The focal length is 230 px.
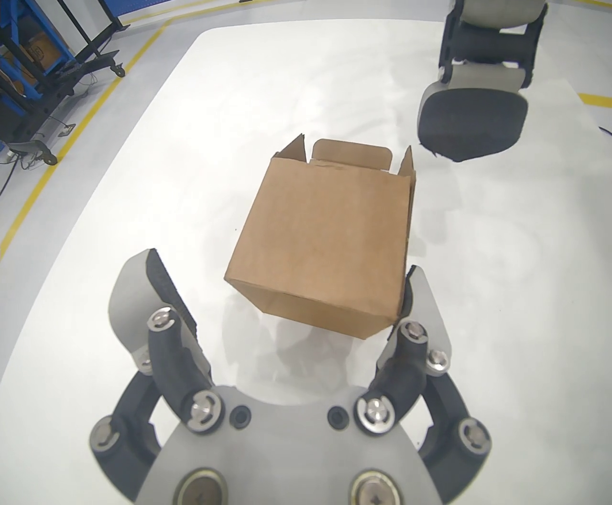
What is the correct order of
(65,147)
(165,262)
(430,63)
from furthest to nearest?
(65,147) → (430,63) → (165,262)

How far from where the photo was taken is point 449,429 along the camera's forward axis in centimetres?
6.4

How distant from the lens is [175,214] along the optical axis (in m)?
0.231

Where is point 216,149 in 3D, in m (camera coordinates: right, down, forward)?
(-0.089, -0.125, 0.265)

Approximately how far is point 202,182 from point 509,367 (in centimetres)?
30.6

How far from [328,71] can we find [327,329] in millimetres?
340

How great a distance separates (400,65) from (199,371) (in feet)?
1.367

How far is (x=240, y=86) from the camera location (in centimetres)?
31.5

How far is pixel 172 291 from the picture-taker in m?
0.095

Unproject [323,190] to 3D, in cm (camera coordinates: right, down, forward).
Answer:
(1.6, -3.4, 11.8)

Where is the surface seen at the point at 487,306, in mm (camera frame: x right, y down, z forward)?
(145, 37, 163)

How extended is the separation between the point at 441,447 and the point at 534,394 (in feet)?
0.470

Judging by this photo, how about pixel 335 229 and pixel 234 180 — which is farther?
pixel 234 180

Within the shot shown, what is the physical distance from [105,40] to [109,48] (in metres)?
0.217

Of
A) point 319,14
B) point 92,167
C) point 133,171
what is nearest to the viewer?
point 133,171

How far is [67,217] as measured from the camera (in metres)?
1.150

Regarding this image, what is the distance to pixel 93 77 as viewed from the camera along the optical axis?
73.64 inches

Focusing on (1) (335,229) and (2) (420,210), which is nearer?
(1) (335,229)

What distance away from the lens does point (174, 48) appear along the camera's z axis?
5.943 ft

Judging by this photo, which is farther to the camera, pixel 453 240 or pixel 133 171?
pixel 133 171

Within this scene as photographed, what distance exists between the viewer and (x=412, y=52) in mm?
312

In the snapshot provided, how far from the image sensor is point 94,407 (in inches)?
6.36

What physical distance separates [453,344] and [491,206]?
5.22 inches
